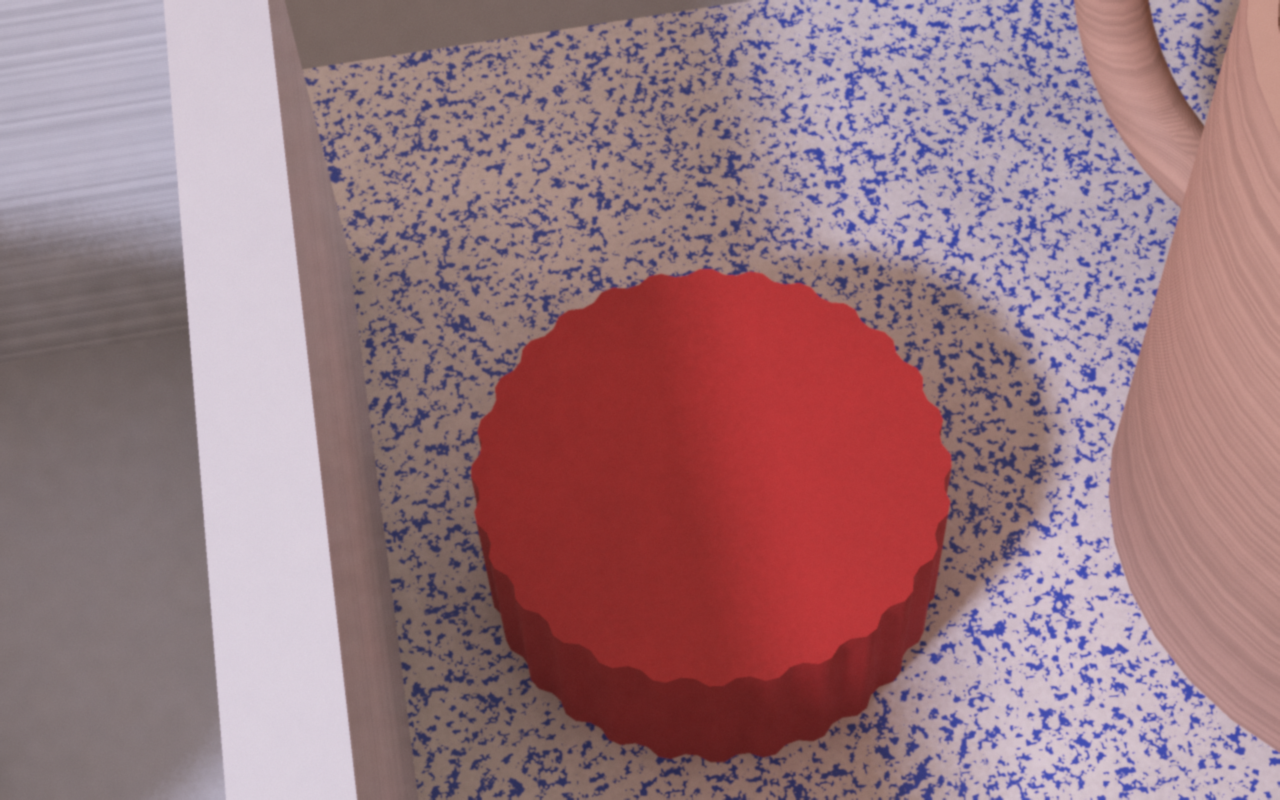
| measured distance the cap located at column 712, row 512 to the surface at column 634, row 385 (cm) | 2 |
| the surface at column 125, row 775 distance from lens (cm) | 28 |
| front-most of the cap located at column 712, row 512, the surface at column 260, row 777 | surface at column 260, row 777 |
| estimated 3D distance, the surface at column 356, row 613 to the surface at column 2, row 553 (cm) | 8 |
